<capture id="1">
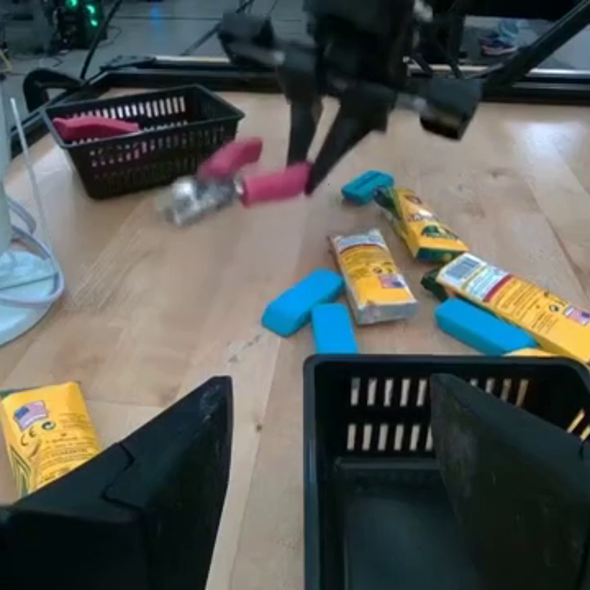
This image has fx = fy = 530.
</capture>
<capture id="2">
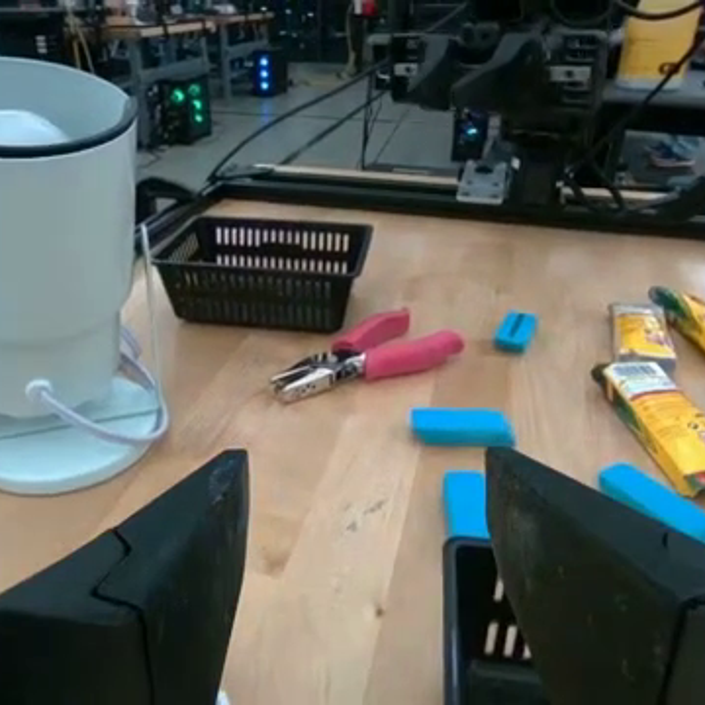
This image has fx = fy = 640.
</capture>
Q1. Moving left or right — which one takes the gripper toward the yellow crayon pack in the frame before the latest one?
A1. right

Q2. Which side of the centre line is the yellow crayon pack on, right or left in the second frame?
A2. right

